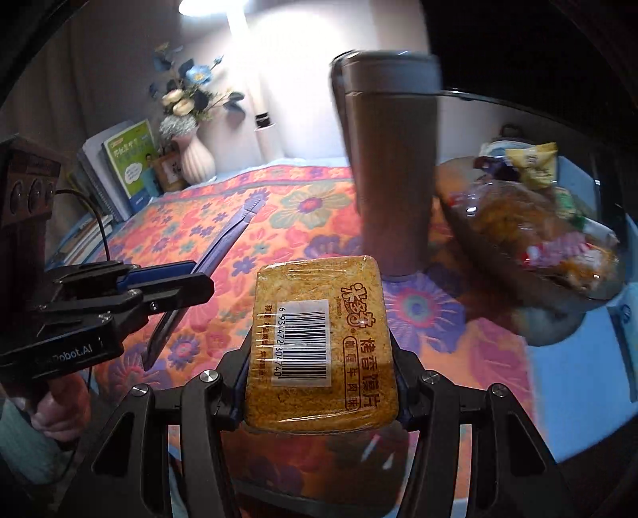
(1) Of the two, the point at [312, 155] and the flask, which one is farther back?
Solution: The point at [312, 155].
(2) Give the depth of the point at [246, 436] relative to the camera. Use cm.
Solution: Approx. 13.9 cm.
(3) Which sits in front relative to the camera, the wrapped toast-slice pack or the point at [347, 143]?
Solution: The wrapped toast-slice pack.
